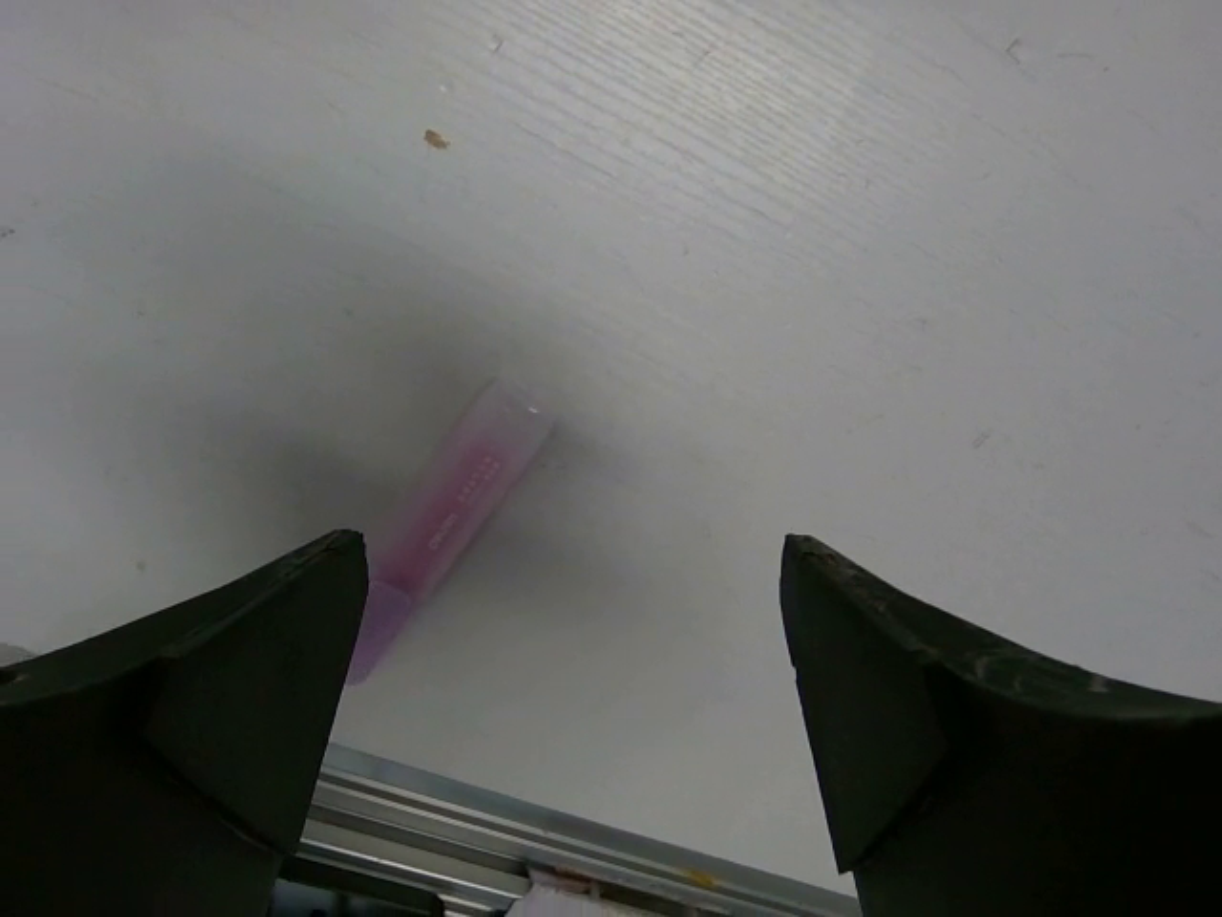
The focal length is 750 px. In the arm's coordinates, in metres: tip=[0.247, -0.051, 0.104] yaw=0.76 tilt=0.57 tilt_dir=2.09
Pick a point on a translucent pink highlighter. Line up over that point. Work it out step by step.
Translucent pink highlighter: at (485, 453)
Spot straight below the gripper: (539, 428)
Error right in the image ≈ -0.017 m
Error up in the image ≈ -0.006 m
Image right, in the arm's axes = (cos(yaw), sin(yaw)) = (cos(0.76), sin(0.76)) = (0.725, 0.689)
Image up, in the arm's axes = (-sin(yaw), cos(yaw)) = (-0.689, 0.725)
Move = error right * image right + error up * image up = -0.017 * (0.725, 0.689) + (-0.006) * (-0.689, 0.725) = (-0.008, -0.016) m
New position = tip + move = (0.247, -0.051) + (-0.008, -0.016) = (0.239, -0.067) m
Length of the move = sqrt((-0.008)^2 + (-0.016)^2) = 0.018 m
Lined up to begin with (within 0.02 m)? 0.018 < 0.02, so yes
